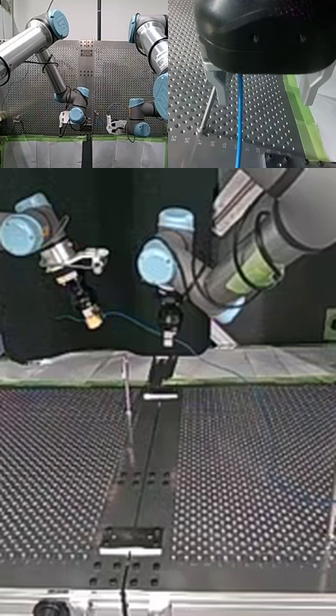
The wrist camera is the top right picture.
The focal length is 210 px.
What's the distance to the spot at column 248, row 96 from the camera position?
A: 0.467 m
B: 0.192 m
C: 0.728 m
D: 0.299 m
A: 0.467 m
Is the spot at column 320, row 159 less than 0.2 m from the camera?
A: Yes
B: No
B: No
please estimate depth for the spot at column 310, row 121
A: 0.807 m
B: 1.382 m
C: 0.471 m
C: 0.471 m
closer to camera: the spot at column 189, row 147 or the spot at column 171, row 58?
A: the spot at column 171, row 58
B: the spot at column 189, row 147
B: the spot at column 189, row 147
Tell me the distance from the camera to the spot at column 276, row 133.
A: 0.043 m
B: 0.411 m
C: 0.194 m
D: 0.091 m
B: 0.411 m
